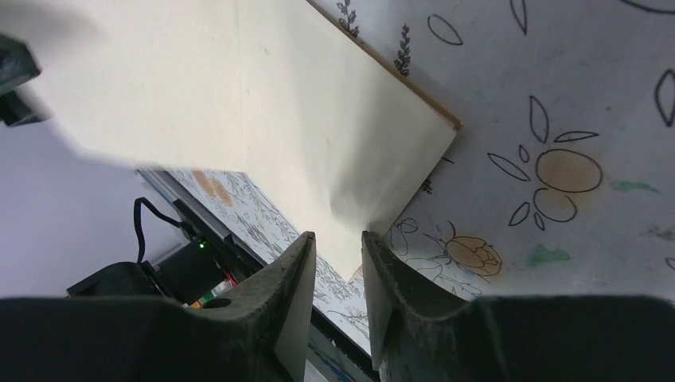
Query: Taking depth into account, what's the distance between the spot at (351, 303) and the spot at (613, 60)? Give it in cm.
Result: 18.2 cm.
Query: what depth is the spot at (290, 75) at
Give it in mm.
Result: 127 mm.
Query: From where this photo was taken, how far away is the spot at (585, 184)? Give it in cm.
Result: 7.3 cm.
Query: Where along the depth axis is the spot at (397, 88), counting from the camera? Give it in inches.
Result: 3.7 in.
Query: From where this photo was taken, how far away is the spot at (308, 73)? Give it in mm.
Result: 120 mm.
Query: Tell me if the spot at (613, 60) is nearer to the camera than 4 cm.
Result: No.
